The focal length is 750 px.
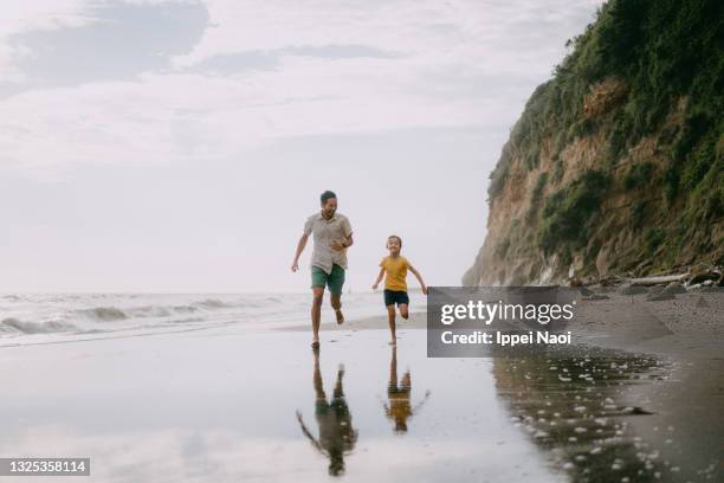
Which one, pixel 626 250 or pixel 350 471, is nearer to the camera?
pixel 350 471

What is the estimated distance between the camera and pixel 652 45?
30.9 meters

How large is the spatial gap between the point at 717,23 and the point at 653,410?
27.5 metres

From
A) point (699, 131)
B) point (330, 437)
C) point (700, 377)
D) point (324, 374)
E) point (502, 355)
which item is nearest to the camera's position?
point (330, 437)

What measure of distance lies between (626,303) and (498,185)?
42161 mm

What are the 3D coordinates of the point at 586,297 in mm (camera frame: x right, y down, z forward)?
(5426, 1360, 18109)

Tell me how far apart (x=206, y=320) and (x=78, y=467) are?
18.4m

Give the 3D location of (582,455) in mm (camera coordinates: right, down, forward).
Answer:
(973, 942, 3301)

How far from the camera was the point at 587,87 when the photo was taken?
36438mm

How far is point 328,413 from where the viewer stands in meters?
4.68

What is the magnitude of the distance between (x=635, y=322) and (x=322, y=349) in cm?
476

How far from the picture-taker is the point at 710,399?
4527 mm

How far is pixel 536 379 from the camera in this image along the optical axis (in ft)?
19.5

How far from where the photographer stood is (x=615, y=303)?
15602mm

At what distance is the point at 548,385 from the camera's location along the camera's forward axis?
5566mm

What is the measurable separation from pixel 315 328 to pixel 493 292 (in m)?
27.9

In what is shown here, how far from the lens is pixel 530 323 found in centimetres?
1194

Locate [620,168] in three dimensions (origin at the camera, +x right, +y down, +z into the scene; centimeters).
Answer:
(1153, -325, 3338)

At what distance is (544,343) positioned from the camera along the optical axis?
31.3 ft

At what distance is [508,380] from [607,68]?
31.8m

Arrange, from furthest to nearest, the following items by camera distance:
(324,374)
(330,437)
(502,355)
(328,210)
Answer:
1. (328,210)
2. (502,355)
3. (324,374)
4. (330,437)

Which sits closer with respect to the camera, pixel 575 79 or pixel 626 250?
pixel 626 250

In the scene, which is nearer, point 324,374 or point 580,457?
point 580,457
